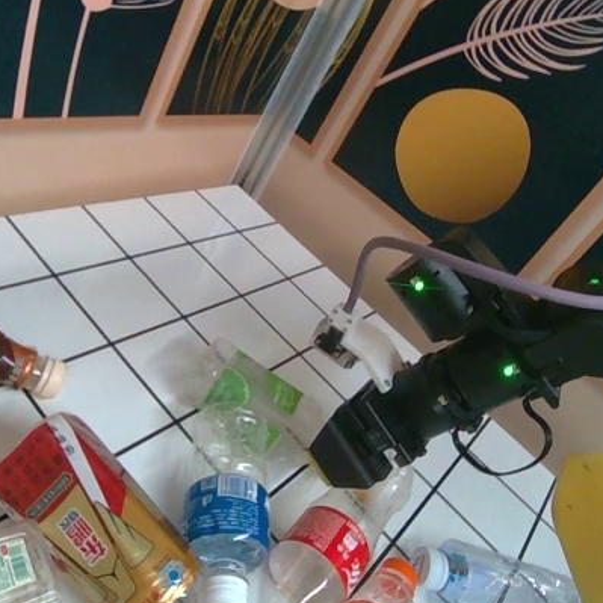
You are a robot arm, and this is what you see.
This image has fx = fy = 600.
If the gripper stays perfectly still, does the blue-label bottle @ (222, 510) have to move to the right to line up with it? yes
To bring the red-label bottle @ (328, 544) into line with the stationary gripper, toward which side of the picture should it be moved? left
